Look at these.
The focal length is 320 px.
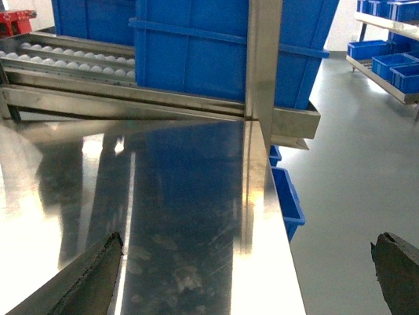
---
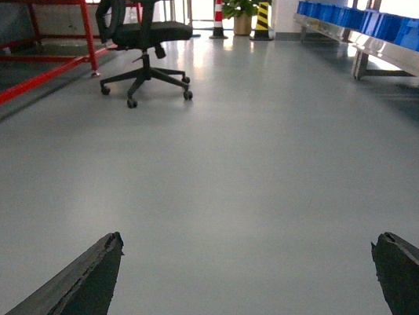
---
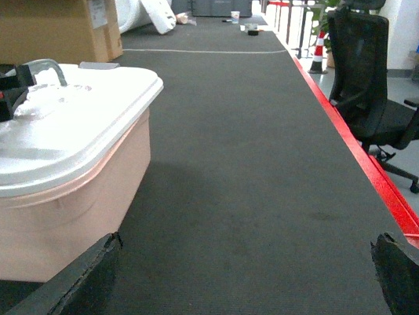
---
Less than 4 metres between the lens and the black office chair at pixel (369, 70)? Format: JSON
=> {"value": true}
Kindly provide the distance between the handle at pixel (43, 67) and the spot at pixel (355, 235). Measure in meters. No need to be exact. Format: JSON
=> {"value_m": 0.45}
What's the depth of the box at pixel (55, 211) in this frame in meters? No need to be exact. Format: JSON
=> {"value_m": 0.27}
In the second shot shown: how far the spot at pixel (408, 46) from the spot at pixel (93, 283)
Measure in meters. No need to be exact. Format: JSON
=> {"value_m": 2.00}
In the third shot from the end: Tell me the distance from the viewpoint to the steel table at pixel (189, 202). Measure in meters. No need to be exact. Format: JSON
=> {"value_m": 0.47}
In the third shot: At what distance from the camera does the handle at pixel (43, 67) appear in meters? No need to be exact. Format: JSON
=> {"value_m": 0.39}
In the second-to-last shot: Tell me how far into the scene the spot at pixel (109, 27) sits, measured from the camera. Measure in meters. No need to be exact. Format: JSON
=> {"value_m": 1.86}
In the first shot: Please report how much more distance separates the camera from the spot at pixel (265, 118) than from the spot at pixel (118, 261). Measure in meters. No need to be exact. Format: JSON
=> {"value_m": 0.64}
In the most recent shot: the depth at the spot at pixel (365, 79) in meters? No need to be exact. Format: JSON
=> {"value_m": 1.52}
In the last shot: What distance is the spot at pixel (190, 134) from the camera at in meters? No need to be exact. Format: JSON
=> {"value_m": 0.69}
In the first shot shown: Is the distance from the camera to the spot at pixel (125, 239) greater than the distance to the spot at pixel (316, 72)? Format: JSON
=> {"value": false}
